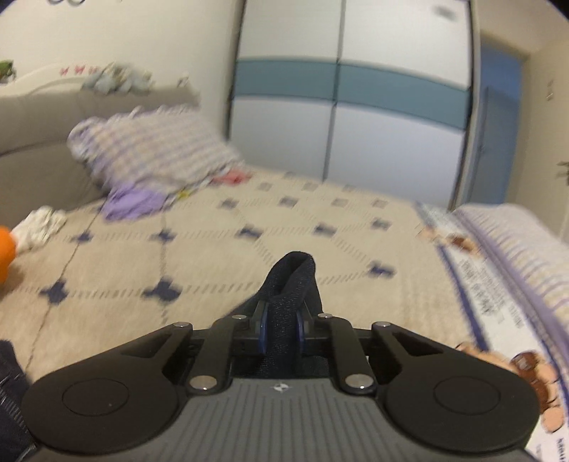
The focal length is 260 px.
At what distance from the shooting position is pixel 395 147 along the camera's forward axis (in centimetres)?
142.6

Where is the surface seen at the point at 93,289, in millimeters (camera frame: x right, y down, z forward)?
(-298, 77, 341)

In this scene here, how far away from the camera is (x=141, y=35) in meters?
0.855

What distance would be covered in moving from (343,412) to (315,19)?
194.5cm

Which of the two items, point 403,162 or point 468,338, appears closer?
point 468,338

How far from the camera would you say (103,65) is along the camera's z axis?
754 millimetres

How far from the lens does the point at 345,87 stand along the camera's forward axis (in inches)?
55.23

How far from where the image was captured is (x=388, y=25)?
1.127m

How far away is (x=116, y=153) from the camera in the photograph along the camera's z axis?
2.187 ft

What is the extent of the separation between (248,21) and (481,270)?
2033mm

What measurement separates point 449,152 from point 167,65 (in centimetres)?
170.3

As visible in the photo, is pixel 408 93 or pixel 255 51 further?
pixel 255 51

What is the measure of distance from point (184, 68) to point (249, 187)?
95.5cm

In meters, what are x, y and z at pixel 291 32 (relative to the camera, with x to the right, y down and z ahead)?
(0.072, -1.402, 1.364)

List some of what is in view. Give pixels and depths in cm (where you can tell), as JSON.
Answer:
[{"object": "checked pillow", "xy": [152, 149], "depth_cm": 74.8}, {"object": "white cloth", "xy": [39, 224]}, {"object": "purple garment", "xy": [132, 202], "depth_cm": 63.5}, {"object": "wardrobe", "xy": [337, 106], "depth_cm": 147.0}, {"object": "denim", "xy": [292, 280]}, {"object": "blanket", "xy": [213, 248], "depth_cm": 52.1}]

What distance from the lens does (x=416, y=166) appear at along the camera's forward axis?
1415 mm

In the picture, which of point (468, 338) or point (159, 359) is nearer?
point (159, 359)

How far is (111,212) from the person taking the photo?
594 millimetres
